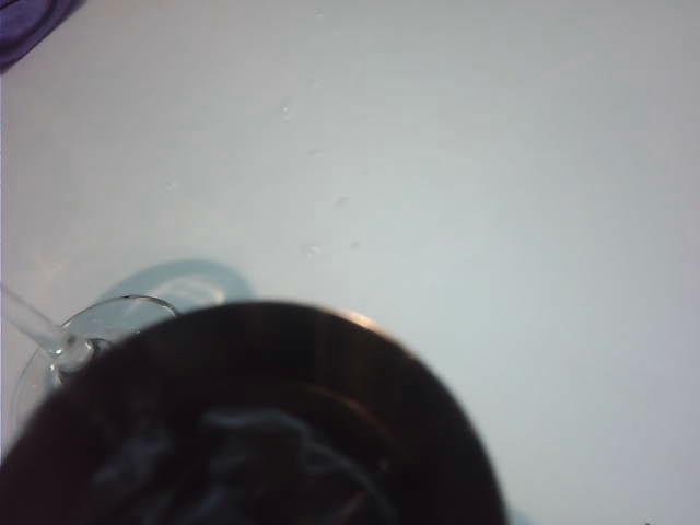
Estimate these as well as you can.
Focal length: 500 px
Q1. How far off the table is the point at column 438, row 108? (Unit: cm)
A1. 0.0 centimeters.

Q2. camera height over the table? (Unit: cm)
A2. 16.6 centimeters.

